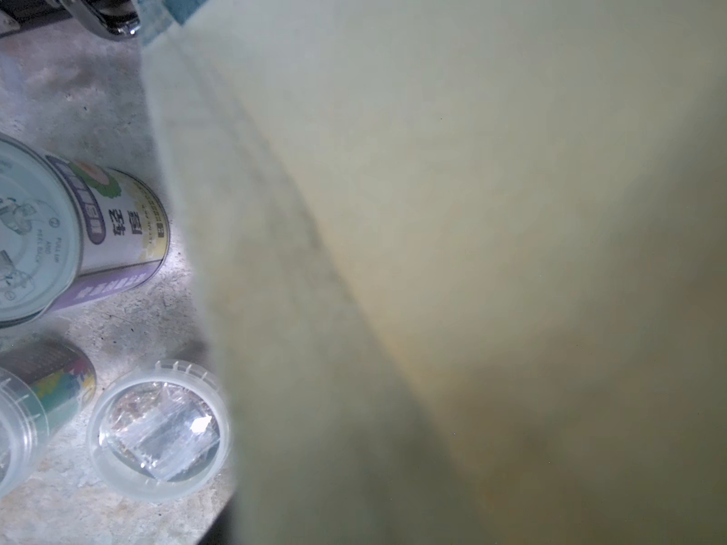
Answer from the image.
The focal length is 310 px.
Input: What's the depth to point <209, 346>?
Output: 20.9 cm.
Input: Give me the range from the camera to point <71, 132>.
Output: 18.3 cm.
Input: Is point <31, 351> less than 10 cm out from the lens?
Output: Nope.
Input: Can you estimate how far point <71, 132> is from point <31, 351>?
Output: 12.5 cm.
Input: Straight-line distance, point <52, 446> to point <204, 348>?
Output: 12.1 cm.
